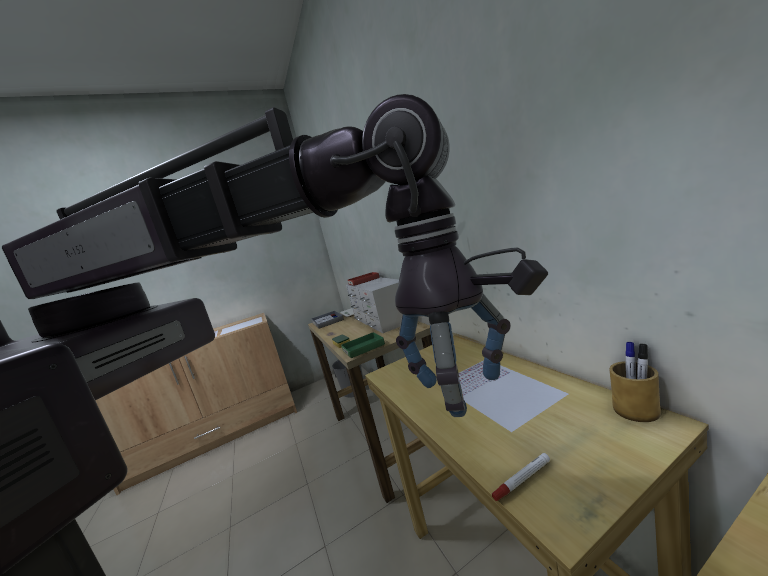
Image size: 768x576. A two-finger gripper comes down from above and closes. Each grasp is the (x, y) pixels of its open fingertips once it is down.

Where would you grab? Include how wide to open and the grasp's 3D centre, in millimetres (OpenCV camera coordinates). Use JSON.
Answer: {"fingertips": [[514, 465], [540, 488]], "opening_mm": 61, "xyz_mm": [275, 363, 568]}

